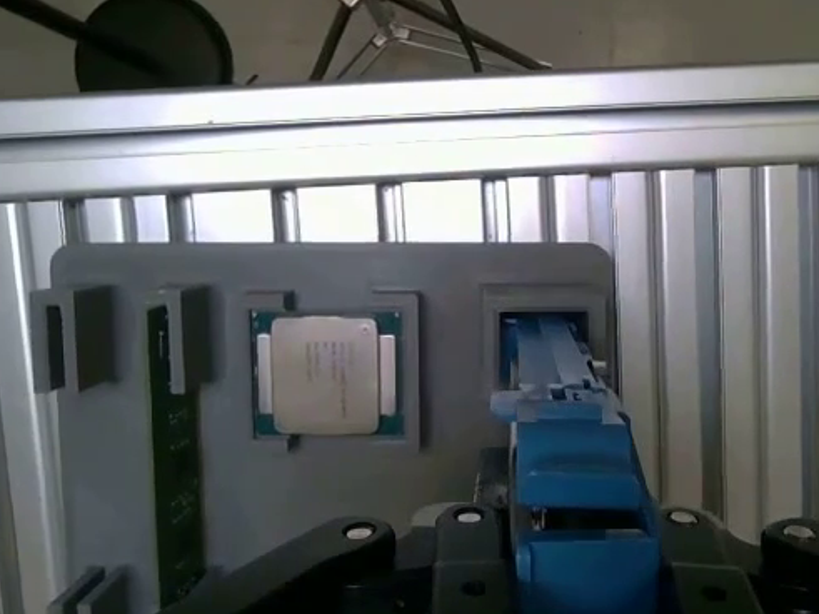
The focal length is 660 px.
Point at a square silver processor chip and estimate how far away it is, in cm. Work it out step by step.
Position in the image: (326, 357)
Edges: (325, 316), (325, 434)
Size in the image = 434 − 316 = 118 px
True size ≈ 4.2 cm
Depth = focal length × true size ÷ size in the image = 660 × 4.2 ÷ 118 = 23.5 cm
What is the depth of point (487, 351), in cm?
22.9
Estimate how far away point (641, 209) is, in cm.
25.3
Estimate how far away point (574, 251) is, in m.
0.24
